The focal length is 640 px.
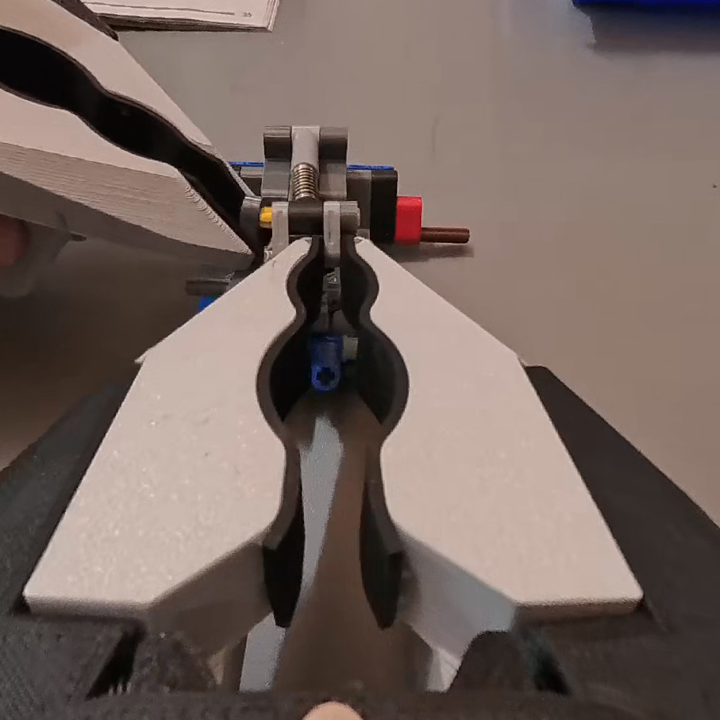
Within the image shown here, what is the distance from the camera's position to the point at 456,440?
8.4 cm

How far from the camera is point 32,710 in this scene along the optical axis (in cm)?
5.7

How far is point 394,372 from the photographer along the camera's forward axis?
0.316ft

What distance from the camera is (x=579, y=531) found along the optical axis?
74mm

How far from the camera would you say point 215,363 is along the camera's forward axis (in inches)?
3.70

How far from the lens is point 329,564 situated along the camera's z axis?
165mm

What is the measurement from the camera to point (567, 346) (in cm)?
18.9

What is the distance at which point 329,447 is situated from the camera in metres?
0.18

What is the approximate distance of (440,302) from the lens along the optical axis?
0.355 feet
